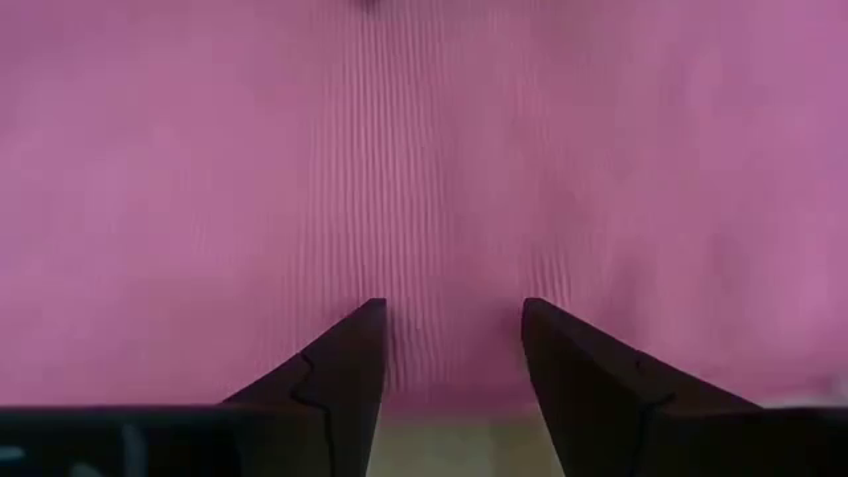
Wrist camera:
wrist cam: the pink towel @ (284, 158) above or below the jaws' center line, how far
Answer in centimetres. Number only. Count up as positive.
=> 3.3
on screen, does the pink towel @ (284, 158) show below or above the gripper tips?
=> Above.
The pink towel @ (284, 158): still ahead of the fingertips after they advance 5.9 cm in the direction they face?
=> No.
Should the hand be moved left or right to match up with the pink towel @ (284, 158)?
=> left
